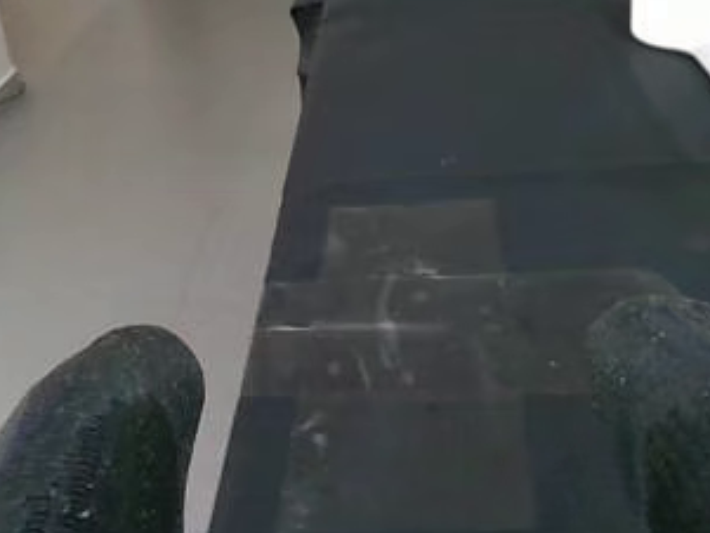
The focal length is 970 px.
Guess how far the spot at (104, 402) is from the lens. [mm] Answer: Maybe 79 millimetres.
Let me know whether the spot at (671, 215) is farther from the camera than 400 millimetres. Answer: no
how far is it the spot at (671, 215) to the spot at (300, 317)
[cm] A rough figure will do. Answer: Roughly 12 centimetres in a straight line.
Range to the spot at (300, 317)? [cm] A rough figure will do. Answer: 27 centimetres, roughly.
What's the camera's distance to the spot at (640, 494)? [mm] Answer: It's 89 millimetres away.
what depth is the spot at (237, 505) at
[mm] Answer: I'd say 209 millimetres.
